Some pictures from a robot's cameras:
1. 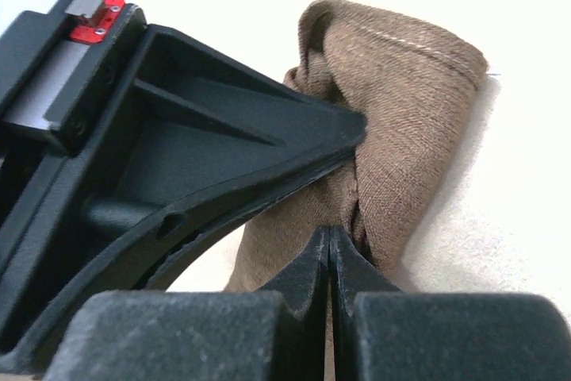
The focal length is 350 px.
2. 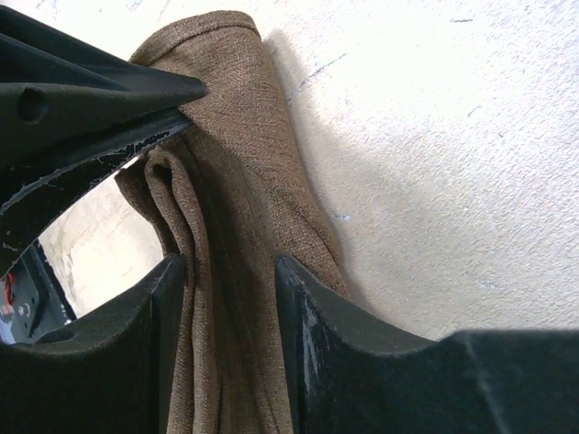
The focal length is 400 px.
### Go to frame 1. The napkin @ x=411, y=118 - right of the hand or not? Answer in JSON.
{"value": true}

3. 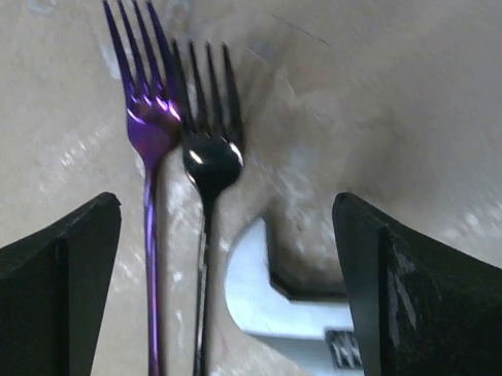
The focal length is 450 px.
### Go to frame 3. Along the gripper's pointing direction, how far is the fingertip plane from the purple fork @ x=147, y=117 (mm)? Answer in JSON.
{"value_mm": 36}

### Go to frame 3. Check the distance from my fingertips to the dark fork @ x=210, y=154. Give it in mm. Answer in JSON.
{"value_mm": 23}

